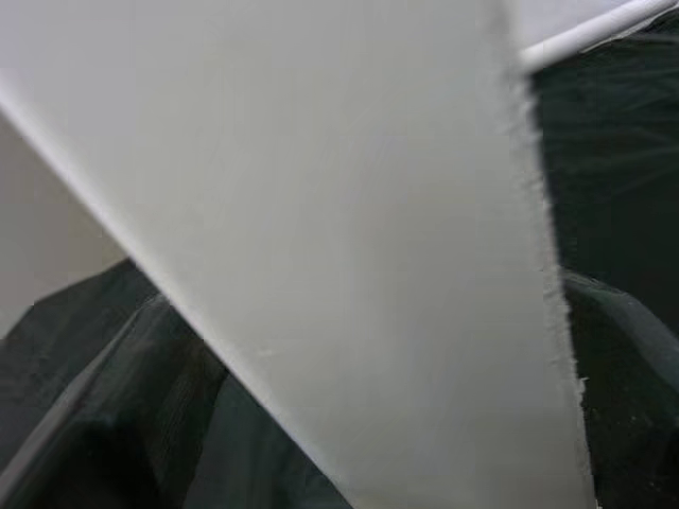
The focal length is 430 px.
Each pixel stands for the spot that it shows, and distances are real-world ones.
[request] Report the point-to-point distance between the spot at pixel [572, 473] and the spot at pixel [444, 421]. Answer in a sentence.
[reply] The distance from the spot at pixel [572, 473] to the spot at pixel [444, 421] is 0.9 inches.
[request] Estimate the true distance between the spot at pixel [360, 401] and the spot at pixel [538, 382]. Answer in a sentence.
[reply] Between the spot at pixel [360, 401] and the spot at pixel [538, 382], the distance is 1.0 inches.
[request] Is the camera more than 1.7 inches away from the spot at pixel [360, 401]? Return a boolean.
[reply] true
